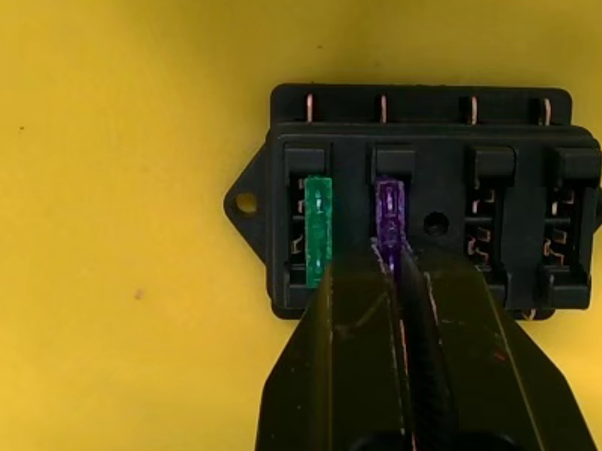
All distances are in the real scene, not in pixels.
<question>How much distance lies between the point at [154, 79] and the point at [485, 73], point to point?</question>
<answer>74 millimetres</answer>
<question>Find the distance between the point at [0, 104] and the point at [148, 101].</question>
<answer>33 millimetres</answer>
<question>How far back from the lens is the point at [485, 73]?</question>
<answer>130 millimetres</answer>
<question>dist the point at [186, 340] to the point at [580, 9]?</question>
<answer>119 millimetres</answer>
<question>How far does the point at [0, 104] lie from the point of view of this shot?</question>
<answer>133 millimetres</answer>
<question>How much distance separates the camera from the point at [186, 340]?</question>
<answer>143 millimetres</answer>
